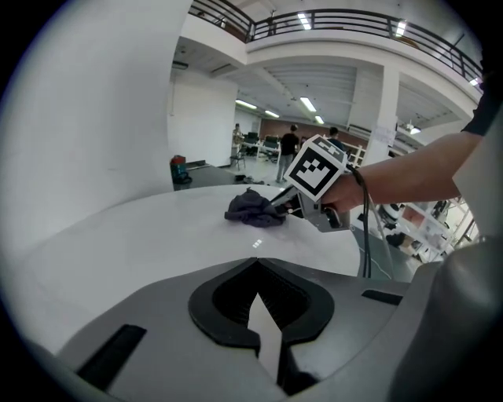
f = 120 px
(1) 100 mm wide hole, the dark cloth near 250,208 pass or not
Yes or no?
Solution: yes
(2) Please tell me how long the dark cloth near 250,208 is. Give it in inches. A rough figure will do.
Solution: 5 in
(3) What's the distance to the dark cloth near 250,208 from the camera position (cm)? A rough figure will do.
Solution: 27 cm
